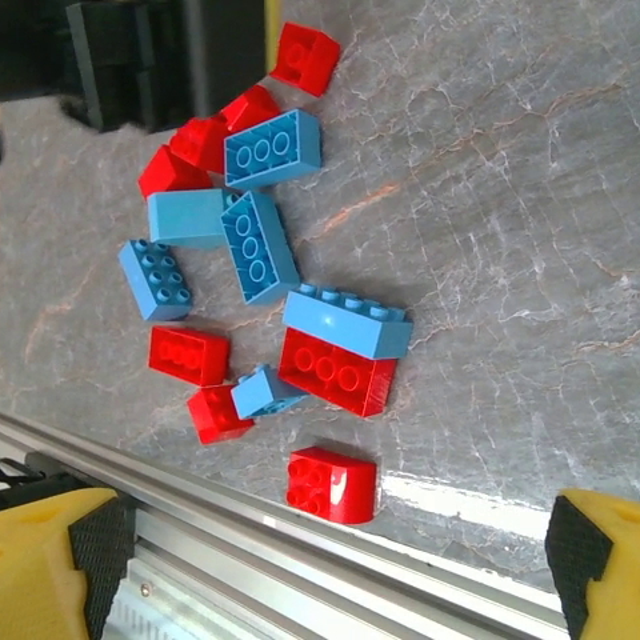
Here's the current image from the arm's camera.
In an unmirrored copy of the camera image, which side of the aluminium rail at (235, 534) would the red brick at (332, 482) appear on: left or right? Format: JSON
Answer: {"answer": "right"}
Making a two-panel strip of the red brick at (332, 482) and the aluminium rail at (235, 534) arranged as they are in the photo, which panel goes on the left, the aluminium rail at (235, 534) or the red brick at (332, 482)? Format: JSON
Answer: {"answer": "the aluminium rail"}
